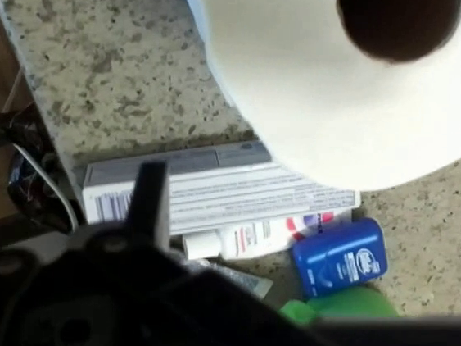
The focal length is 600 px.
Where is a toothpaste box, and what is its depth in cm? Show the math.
Position in the image: (231, 188)
Edges: (213, 147), (224, 226)
Span in the image = sqrt((224 - 213)^2 + (226 - 147)^2) = 80 px
Physical span ≈ 4.2 cm
Distance from the camera = focal length * physical span / span in the image = 600 * 4.2 / 80 = 31.5 cm
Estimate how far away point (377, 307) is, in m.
0.355
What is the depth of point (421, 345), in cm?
9.1
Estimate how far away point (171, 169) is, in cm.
31.5
